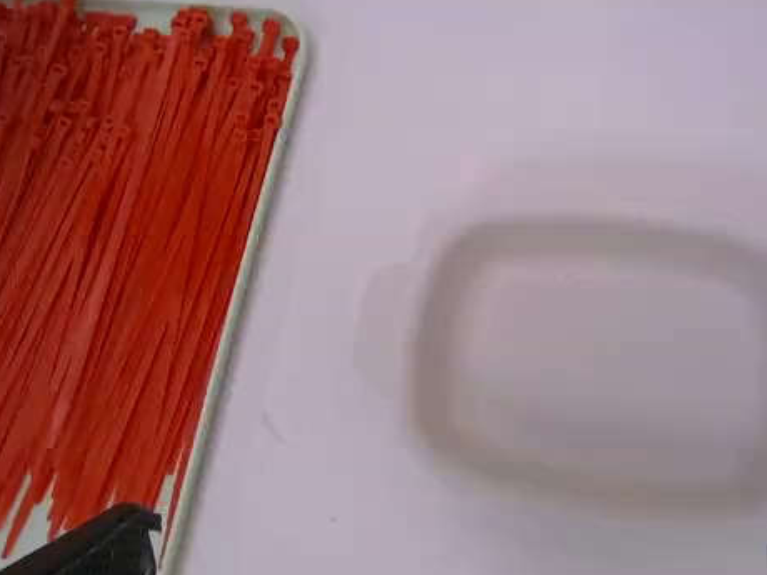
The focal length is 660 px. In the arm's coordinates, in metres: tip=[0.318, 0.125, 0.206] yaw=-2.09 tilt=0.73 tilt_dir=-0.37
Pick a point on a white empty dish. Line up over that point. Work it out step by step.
White empty dish: at (619, 364)
Where the gripper would land: (536, 492)
Gap right in the picture: about 0.044 m
Gap up in the picture: about 0.062 m
Picture right, in the arm's axes = (cos(yaw), sin(yaw)) = (cos(-2.09), sin(-2.09)) = (-0.496, -0.868)
Picture up, in the arm's axes = (-sin(yaw), cos(yaw)) = (0.868, -0.496)
Move = gap right * picture right + gap up * picture up = 0.044 * (-0.496, -0.868) + 0.062 * (0.868, -0.496) = (0.032, -0.069) m
Goal = tip + move = (0.318, 0.125) + (0.032, -0.069) = (0.350, 0.056) m
Length of the move = sqrt(0.032^2 + (-0.069)^2) = 0.076 m
Lined up already (within 0.02 m)? 0.076 >= 0.02, so no
